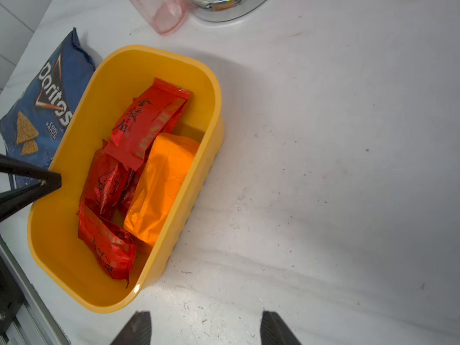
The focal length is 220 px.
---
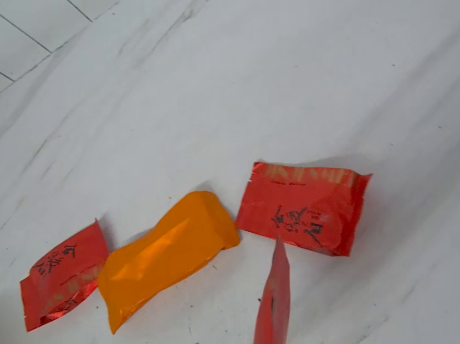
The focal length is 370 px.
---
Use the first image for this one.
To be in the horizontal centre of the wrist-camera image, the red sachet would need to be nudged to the right.
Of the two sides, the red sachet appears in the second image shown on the right.
